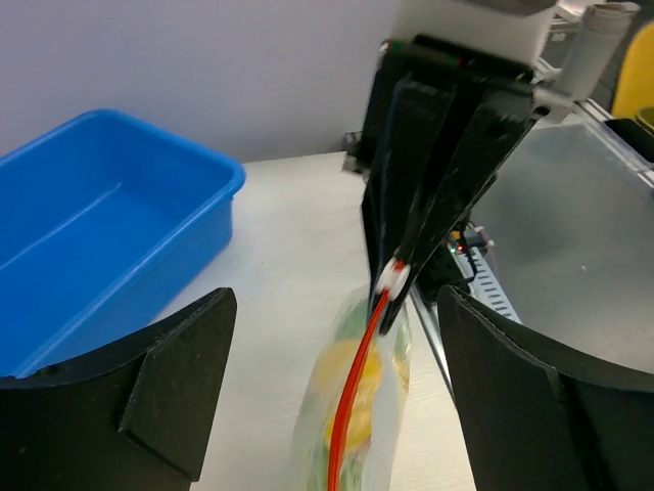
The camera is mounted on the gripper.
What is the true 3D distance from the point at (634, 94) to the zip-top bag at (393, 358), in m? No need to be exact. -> 1.56 meters
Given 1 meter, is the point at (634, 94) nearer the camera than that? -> nope
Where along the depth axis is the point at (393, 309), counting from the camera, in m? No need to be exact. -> 0.20 meters
